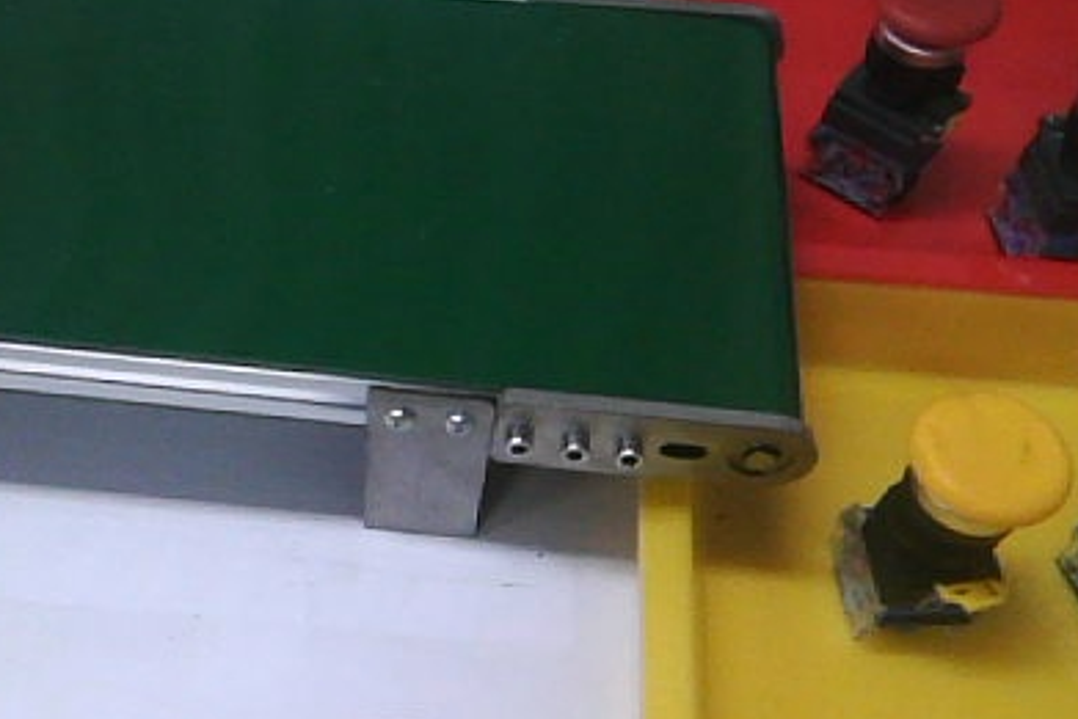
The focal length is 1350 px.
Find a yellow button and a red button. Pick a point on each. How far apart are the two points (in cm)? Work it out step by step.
Yellow button: pixel (993, 464), depth ~ 32.3 cm
Red button: pixel (938, 1), depth ~ 41.2 cm
Difference in the image plane ~ 14.2 cm
Depth difference = 41.2 - 32.3 = 8.9 cm
Straight-line distance = sqrt(difference in the image plane**2 + depth difference**2) = sqrt(14.2**2 + 8.9**2) = 16.8 cm
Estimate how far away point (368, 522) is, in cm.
40.0
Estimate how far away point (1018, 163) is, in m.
0.443
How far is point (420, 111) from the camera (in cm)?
39.7
